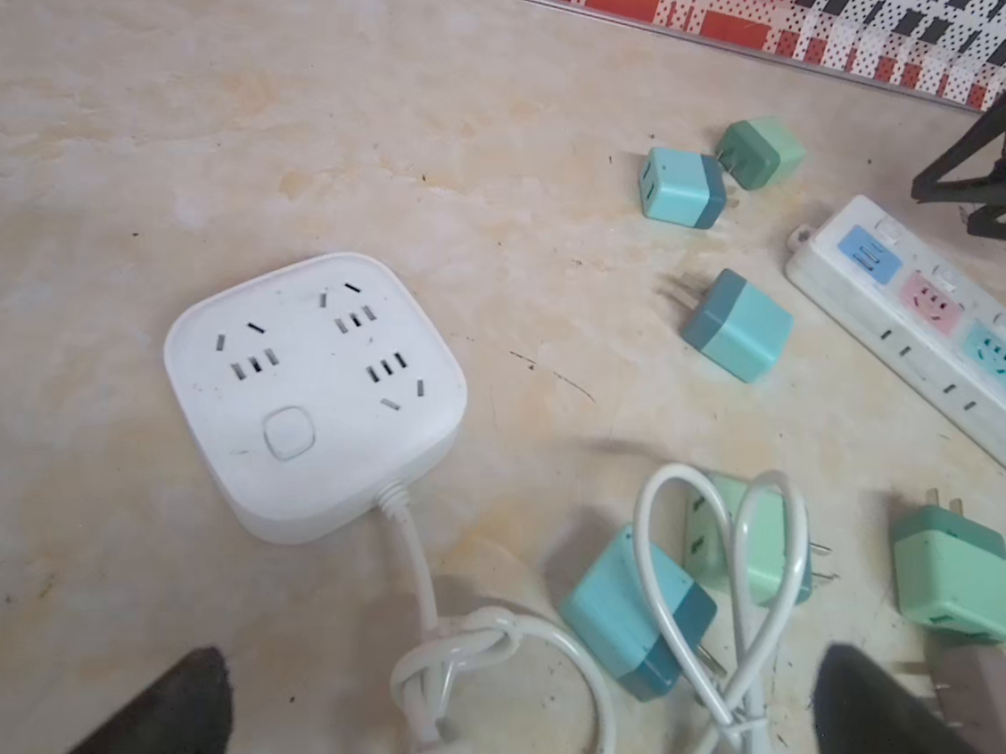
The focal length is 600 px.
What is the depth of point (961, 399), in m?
0.34
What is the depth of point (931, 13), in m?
0.57
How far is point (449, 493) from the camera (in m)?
0.25
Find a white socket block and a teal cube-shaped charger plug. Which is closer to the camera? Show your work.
White socket block: pixel (315, 372), depth: about 23.3 cm
Teal cube-shaped charger plug: pixel (737, 327), depth: about 30.8 cm
Compare the depths: 23.3 < 30.8
Closer to the camera: white socket block
